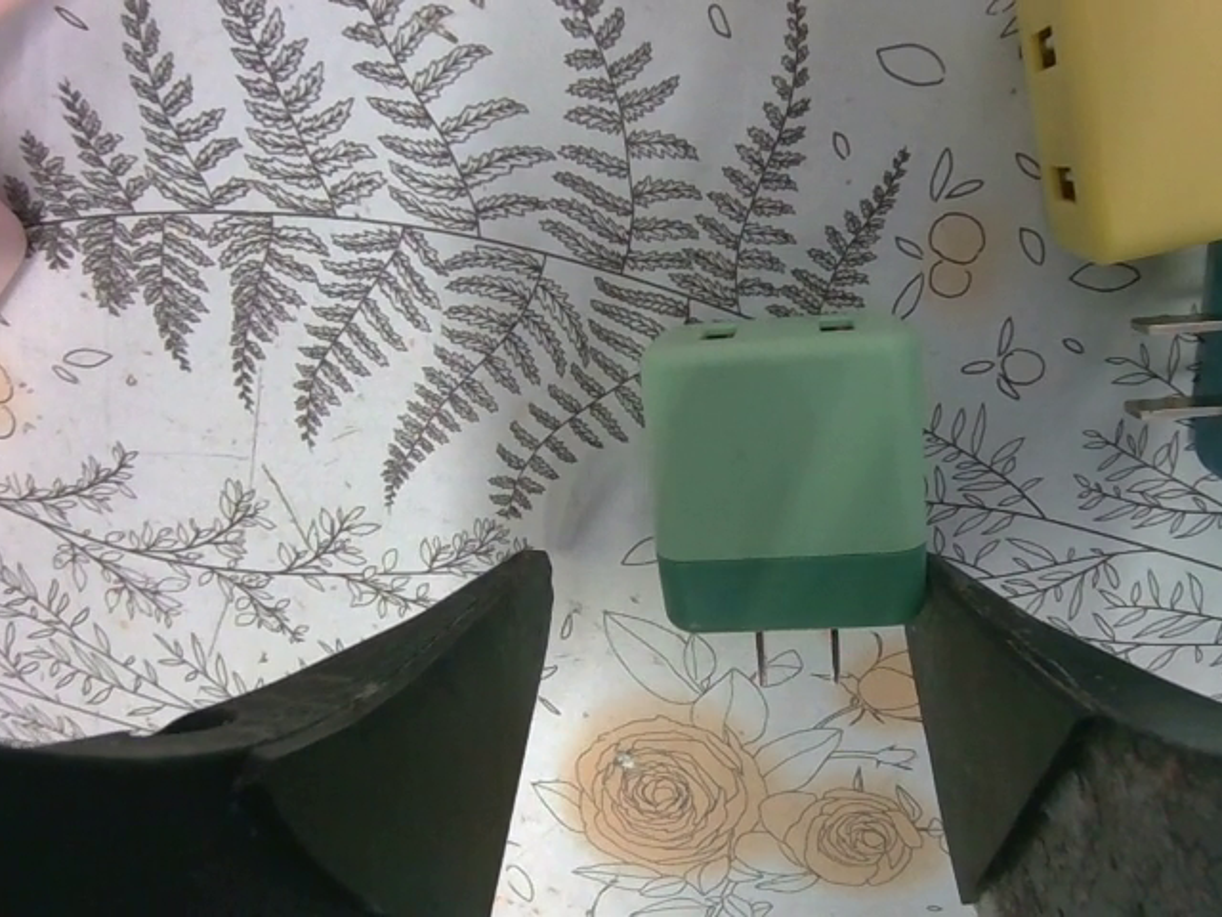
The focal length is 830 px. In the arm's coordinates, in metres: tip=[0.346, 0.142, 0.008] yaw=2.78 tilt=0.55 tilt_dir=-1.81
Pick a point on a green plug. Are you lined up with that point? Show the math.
Green plug: at (779, 396)
Spot straight below the gripper: (725, 569)
Error right in the picture ≈ 0.011 m
Error up in the picture ≈ 0.037 m
Picture right, in the arm's axes = (cos(yaw), sin(yaw)) = (cos(2.78), sin(2.78)) = (-0.935, 0.354)
Picture up, in the arm's axes = (-sin(yaw), cos(yaw)) = (-0.354, -0.935)
Move = error right · picture right + error up · picture up = 0.011 · (-0.935, 0.354) + 0.037 · (-0.354, -0.935) = (-0.023, -0.031) m
Goal = tip + move = (0.346, 0.142) + (-0.023, -0.031) = (0.323, 0.111) m
Length of the move = √((-0.023)² + (-0.031)²) = 0.039 m
Lined up (within 0.02 m)? 0.039 ≥ 0.02, so no
